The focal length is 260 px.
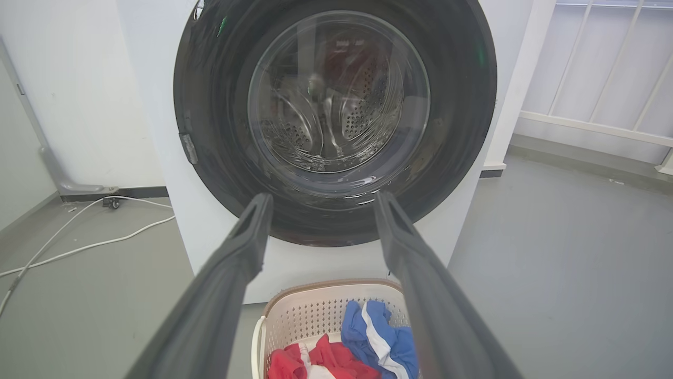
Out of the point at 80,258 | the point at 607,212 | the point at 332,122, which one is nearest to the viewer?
the point at 332,122

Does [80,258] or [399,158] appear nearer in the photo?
[399,158]

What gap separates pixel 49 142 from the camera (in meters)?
0.905

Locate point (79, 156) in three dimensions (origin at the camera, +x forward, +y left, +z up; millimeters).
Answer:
(950, 962, 97)

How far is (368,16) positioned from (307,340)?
1.994ft

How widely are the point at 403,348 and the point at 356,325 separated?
9.8 centimetres

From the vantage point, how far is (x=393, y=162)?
510mm

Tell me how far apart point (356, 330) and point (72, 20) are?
1.160m

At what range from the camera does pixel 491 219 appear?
1002 mm

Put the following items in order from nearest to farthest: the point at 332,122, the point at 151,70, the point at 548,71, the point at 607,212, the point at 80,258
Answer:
the point at 151,70, the point at 332,122, the point at 80,258, the point at 607,212, the point at 548,71

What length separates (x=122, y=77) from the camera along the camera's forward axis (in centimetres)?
83.6

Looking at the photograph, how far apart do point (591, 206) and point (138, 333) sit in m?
1.673

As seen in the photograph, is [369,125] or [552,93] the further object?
[552,93]

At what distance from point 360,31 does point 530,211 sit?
42.49 inches

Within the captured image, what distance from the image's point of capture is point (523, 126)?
5.526ft

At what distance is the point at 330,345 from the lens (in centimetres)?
51.0

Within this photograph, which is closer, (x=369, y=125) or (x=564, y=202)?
(x=369, y=125)

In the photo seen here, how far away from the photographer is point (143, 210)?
1.011 meters

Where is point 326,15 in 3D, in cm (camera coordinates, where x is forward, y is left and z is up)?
(36.6, 0.9, 23.9)

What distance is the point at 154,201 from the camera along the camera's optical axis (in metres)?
1.063

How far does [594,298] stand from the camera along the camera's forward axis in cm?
67.9

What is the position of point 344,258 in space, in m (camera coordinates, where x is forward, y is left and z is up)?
(0.590, -0.026, -0.175)

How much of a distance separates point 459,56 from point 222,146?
0.386 metres
